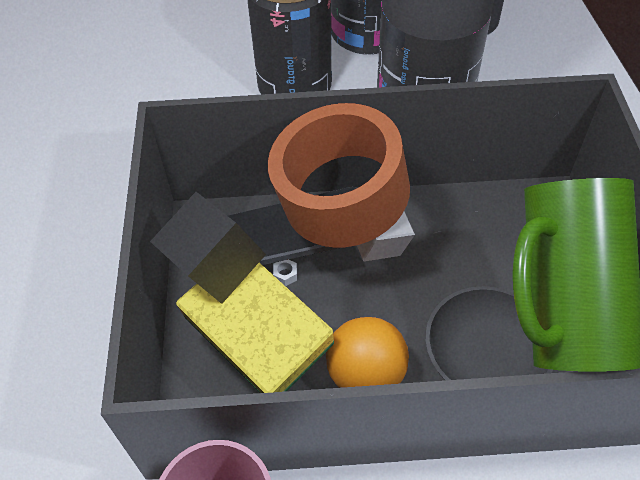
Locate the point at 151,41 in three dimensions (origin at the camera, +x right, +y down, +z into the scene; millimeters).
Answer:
(-187, -221, 794)

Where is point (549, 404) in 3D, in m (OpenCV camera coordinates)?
(0.143, 0.102, 0.444)

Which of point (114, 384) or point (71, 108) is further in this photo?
point (71, 108)

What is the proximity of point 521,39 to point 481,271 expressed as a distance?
0.317 m

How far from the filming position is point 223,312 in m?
0.500

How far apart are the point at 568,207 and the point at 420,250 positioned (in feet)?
0.677

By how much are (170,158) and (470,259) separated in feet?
0.888

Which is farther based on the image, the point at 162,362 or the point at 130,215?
the point at 162,362

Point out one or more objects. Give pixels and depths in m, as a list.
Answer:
- nut [283,266]: 0.605 m
- block [208,247]: 0.470 m

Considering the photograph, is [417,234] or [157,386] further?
[417,234]

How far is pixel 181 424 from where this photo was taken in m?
0.432

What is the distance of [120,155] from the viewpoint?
0.694m

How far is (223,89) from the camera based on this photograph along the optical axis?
74.6 centimetres

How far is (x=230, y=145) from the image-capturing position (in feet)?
1.975

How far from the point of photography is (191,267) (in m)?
0.468

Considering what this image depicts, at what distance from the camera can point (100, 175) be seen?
68.0 centimetres

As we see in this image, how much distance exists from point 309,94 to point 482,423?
28.0 cm

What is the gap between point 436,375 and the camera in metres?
0.549
